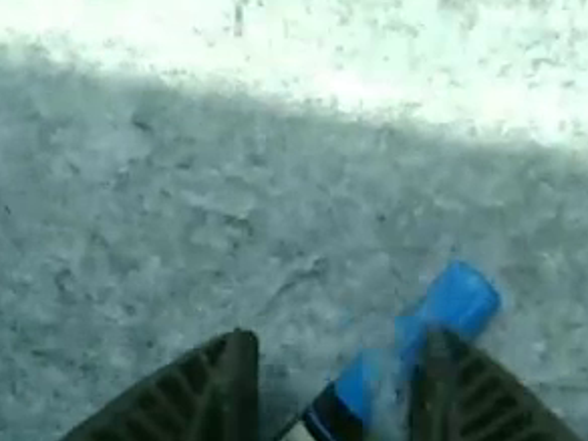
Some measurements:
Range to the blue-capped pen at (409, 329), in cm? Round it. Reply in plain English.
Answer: The blue-capped pen at (409, 329) lies at roughly 13 cm from the camera.
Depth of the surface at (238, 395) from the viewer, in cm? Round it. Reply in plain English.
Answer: Along the camera's viewing axis, the surface at (238, 395) is 12 cm out.
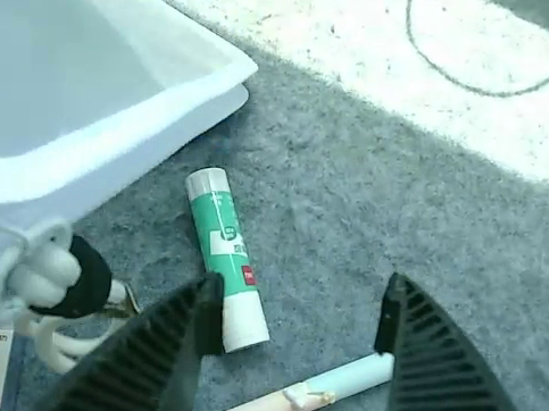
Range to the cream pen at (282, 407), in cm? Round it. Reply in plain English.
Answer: The cream pen at (282, 407) lies at roughly 21 cm from the camera.
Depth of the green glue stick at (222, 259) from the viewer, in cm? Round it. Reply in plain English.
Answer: Along the camera's viewing axis, the green glue stick at (222, 259) is 22 cm out.
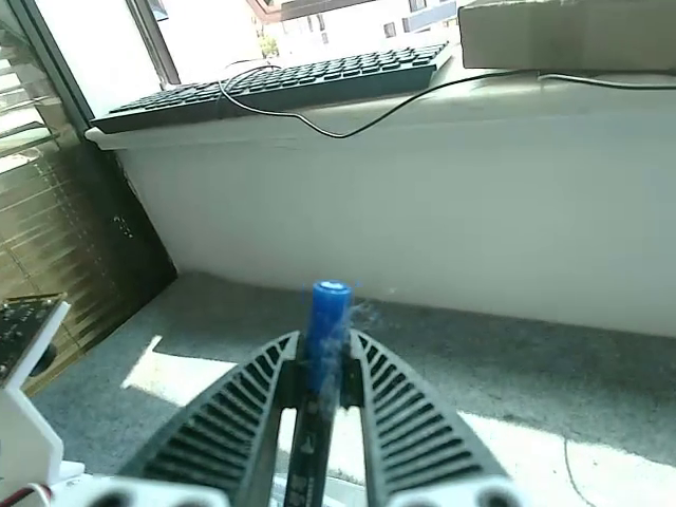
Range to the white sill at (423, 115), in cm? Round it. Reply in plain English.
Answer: The white sill at (423, 115) lies at roughly 43 cm from the camera.
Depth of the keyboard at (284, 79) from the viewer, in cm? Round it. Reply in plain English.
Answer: Along the camera's viewing axis, the keyboard at (284, 79) is 51 cm out.
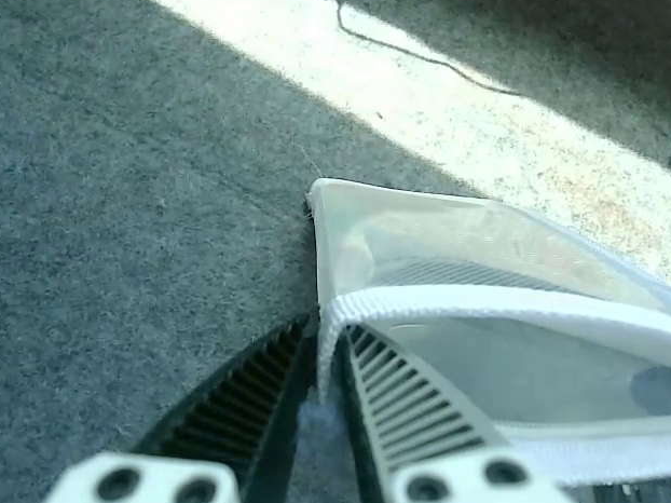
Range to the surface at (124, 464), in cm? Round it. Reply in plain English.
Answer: The surface at (124, 464) lies at roughly 8 cm from the camera.
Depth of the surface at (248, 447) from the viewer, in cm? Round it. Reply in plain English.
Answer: Along the camera's viewing axis, the surface at (248, 447) is 9 cm out.
